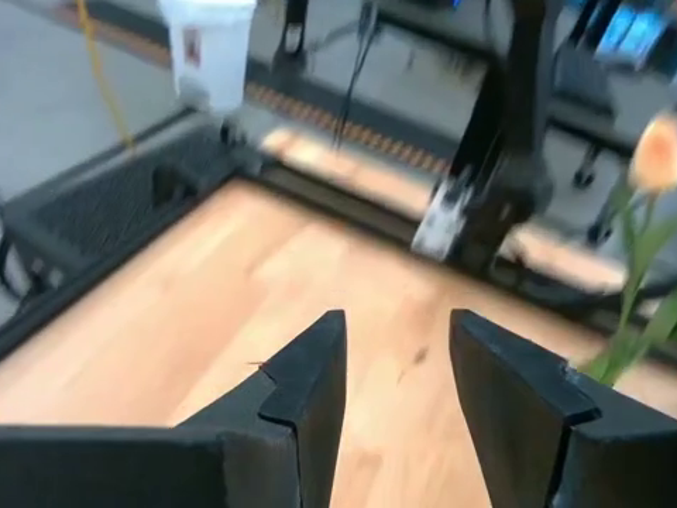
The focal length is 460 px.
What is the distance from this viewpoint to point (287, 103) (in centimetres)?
269.4

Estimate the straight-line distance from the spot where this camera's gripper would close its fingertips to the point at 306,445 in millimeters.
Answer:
48

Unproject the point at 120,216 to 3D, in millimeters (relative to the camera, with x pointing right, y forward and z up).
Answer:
(-460, 981, 79)

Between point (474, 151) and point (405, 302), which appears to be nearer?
point (405, 302)

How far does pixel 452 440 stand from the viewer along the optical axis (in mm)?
444

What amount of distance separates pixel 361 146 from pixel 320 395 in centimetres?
250.2

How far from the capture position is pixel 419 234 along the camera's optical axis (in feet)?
2.091

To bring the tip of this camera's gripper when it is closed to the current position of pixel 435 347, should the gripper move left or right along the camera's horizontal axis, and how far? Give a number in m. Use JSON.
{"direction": "right", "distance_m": 0.098}

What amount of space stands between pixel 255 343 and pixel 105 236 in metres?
0.602

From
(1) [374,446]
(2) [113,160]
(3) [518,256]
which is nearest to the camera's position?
(1) [374,446]

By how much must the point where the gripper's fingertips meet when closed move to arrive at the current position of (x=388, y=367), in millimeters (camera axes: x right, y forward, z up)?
(41, 385, -103)

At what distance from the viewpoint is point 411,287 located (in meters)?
0.591

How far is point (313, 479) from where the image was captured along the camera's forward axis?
0.071 meters

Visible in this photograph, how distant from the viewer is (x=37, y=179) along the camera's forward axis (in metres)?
1.877

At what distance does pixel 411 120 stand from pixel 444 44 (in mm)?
1863

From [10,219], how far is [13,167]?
122.7cm

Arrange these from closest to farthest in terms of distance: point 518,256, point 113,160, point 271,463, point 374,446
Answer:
point 271,463
point 374,446
point 518,256
point 113,160

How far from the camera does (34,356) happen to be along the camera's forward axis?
43.0 cm

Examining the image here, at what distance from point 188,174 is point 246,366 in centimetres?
28.7

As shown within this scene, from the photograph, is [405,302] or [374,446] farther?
[405,302]

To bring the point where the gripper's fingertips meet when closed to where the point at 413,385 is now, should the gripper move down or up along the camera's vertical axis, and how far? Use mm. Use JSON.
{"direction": "down", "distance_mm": 120}

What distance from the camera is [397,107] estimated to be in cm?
291.7

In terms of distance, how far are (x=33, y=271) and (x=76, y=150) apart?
1297mm

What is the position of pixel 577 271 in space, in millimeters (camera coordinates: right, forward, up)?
(360, 672, -27)

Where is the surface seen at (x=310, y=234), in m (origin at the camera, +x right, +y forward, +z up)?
(-0.037, 0.629, 0.026)

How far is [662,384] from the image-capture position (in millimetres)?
547

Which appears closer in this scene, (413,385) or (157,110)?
(413,385)
